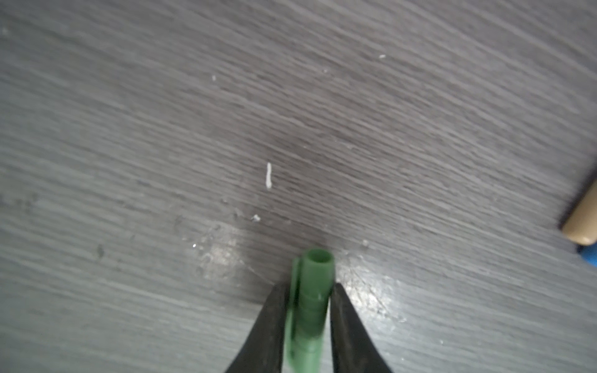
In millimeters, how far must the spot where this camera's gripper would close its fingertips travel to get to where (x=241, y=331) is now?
35

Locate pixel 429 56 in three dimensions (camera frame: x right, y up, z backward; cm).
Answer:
(4.9, 4.5, -8.3)

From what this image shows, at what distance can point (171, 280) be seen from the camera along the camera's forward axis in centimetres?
9.2

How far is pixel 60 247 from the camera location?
3.37 inches

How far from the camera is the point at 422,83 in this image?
3.34 inches

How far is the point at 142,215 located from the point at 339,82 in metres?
0.095

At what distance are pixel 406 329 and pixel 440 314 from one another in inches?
0.73

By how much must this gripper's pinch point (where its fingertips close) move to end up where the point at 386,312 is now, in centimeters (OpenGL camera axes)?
(4.0, -1.2, -1.0)

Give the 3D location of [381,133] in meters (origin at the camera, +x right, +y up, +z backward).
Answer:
(0.031, 0.018, -0.087)

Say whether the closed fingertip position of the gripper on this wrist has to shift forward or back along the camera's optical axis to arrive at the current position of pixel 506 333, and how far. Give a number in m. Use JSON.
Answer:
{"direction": "forward", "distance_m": 0.018}

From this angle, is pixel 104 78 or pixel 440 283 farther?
pixel 440 283

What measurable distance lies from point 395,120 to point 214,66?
74 millimetres

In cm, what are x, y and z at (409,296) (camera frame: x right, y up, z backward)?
(5.1, -5.5, -10.3)

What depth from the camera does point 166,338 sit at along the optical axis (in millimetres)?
97

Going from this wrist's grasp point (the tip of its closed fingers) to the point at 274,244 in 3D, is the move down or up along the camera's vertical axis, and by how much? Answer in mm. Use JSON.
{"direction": "up", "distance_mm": 23}

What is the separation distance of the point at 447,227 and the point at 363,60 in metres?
0.080

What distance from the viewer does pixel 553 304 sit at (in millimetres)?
111

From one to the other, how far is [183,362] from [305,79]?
134 millimetres

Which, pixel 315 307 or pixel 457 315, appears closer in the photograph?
pixel 315 307

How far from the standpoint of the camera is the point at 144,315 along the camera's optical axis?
0.094 meters

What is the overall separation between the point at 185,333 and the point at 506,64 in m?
0.179

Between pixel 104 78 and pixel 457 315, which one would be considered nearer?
pixel 104 78

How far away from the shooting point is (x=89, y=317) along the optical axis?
0.092m

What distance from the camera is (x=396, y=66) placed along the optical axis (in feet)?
0.272

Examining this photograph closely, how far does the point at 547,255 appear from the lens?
0.344 ft
